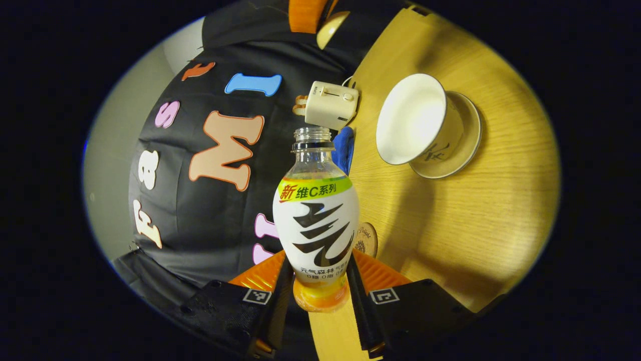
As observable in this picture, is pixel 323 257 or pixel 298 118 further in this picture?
pixel 298 118

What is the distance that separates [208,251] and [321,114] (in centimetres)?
79.0

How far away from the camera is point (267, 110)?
61.4cm

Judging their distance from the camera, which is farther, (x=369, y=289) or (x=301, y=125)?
(x=301, y=125)

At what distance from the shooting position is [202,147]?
560mm

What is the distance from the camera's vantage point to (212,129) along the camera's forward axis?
560mm

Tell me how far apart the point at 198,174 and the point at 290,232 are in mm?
703

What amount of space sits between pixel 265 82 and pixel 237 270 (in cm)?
99.2

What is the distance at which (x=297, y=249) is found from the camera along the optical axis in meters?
0.089

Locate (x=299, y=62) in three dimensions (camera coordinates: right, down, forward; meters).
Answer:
(-0.101, -0.684, 0.577)

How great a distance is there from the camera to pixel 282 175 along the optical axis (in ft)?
2.085

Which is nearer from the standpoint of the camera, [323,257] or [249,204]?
[323,257]

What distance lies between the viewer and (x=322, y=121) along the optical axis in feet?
1.674

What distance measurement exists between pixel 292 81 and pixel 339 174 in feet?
2.494

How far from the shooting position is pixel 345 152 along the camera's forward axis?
1.379 ft

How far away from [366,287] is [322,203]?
0.064 meters

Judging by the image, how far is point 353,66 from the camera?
0.643 metres

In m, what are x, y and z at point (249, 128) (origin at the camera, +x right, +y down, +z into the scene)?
(-0.299, -0.268, 0.597)

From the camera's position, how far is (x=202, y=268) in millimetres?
502

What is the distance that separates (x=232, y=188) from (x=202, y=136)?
320 millimetres

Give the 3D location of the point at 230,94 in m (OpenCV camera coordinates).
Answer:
(-0.429, -0.485, 0.561)
